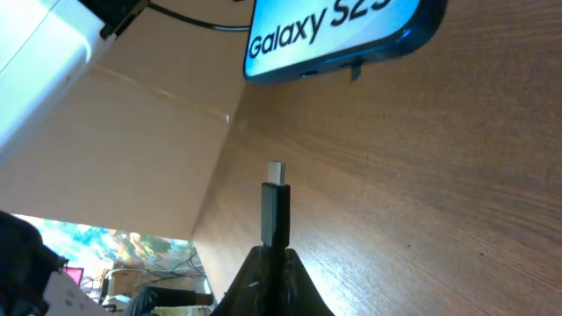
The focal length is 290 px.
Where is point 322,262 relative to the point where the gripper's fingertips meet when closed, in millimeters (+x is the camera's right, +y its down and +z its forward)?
(61, 109, 296)

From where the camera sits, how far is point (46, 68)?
0.18m

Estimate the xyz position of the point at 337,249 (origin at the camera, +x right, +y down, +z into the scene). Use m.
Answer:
(0.078, 0.122, 0.374)

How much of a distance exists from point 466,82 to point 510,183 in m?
0.11

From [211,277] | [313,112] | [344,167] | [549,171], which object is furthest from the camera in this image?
[211,277]

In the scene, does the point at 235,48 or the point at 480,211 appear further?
the point at 235,48

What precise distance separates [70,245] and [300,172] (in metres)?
2.34

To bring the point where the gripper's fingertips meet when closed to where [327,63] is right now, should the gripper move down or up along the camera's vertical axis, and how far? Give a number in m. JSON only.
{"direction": "up", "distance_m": 0.061}

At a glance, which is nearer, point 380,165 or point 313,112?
point 380,165

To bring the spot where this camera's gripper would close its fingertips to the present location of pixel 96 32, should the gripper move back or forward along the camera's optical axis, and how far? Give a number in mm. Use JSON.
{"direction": "forward", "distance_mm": 84}

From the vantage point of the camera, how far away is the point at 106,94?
0.72 meters

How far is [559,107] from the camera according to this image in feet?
0.74

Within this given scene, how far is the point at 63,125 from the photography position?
2.305ft

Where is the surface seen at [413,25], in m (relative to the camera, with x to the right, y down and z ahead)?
(0.029, -0.028, 0.061)

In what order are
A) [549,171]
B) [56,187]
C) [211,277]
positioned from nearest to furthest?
[549,171]
[211,277]
[56,187]

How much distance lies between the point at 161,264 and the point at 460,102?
2.42 meters

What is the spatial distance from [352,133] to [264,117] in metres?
0.30

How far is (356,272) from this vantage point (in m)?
0.34

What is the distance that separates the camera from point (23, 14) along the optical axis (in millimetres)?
164

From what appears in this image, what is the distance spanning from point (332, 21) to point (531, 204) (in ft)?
0.81

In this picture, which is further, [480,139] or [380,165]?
[380,165]

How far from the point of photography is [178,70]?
0.77 metres

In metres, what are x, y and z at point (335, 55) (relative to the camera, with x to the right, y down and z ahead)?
(0.015, -0.027, 0.075)

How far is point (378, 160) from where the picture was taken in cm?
35.9

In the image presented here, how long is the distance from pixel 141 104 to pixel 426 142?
0.70m

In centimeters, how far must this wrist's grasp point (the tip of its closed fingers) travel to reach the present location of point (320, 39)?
7.1

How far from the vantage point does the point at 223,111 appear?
2.761ft
